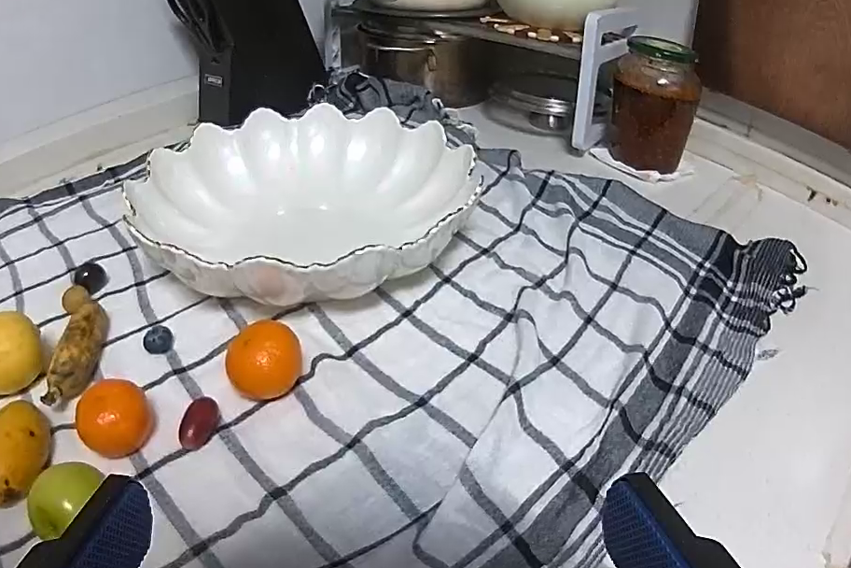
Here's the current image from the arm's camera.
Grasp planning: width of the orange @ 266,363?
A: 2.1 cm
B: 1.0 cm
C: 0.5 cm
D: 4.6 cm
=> D: 4.6 cm
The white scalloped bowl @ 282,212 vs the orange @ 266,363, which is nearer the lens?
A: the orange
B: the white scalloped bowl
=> A: the orange
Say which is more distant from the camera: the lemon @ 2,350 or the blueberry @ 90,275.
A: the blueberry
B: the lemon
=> A: the blueberry
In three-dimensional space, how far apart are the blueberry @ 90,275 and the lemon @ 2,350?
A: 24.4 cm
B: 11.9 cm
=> B: 11.9 cm
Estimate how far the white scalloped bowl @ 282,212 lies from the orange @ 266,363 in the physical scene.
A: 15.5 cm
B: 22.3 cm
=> B: 22.3 cm
